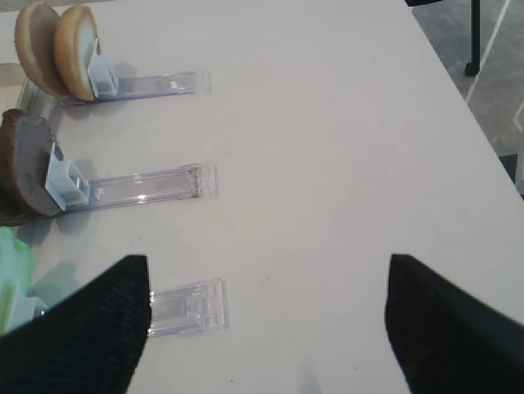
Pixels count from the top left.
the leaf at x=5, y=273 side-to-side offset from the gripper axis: 16.5 cm left
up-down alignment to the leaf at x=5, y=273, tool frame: 7.6 cm down
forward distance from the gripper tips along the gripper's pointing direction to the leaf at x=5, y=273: 12.8 cm
